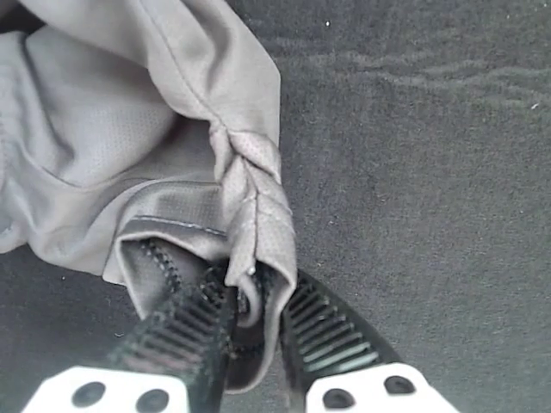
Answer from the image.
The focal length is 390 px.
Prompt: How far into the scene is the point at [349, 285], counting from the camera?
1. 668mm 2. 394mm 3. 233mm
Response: 3

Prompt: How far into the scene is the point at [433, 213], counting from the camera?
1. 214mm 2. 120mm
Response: 1

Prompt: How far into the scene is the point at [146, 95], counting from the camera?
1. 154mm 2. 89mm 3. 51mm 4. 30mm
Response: 1

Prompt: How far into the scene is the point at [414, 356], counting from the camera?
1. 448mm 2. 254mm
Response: 2

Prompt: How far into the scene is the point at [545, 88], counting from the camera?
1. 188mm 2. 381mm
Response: 1

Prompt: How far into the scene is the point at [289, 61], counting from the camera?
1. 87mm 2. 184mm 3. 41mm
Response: 2

